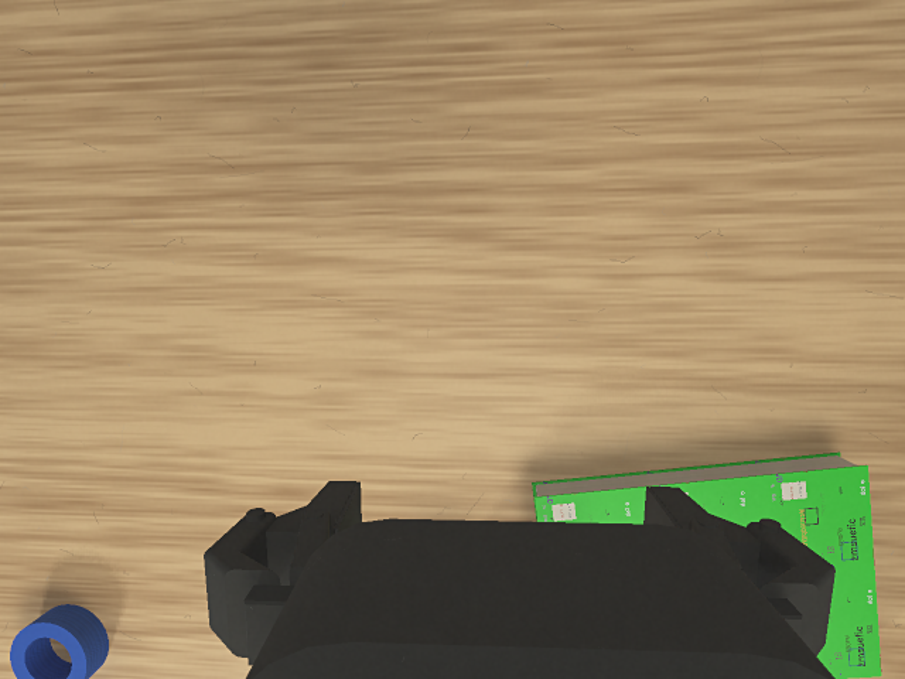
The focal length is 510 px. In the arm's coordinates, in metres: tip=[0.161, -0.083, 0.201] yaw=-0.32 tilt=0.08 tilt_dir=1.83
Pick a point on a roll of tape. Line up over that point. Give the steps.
Roll of tape: pixel (72, 634)
Spot straight below the gripper: (497, 402)
Gap right in the picture ≈ -0.262 m
Gap up in the picture ≈ -0.150 m
Picture right, in the arm's axes = (cos(yaw), sin(yaw)) = (cos(-0.32), sin(-0.32)) = (0.949, -0.315)
Picture up, in the arm's axes = (-sin(yaw), cos(yaw)) = (0.315, 0.949)
Move = gap right · picture right + gap up · picture up = -0.262 · (0.949, -0.315) + (-0.150) · (0.315, 0.949) = (-0.296, -0.060) m
Goal = tip + move = (0.161, -0.083) + (-0.296, -0.060) = (-0.135, -0.143) m
Distance to move = √((-0.296)² + (-0.060)²) = 0.302 m
Already lined up (within 0.02 m)? 0.302 ≥ 0.02, so no
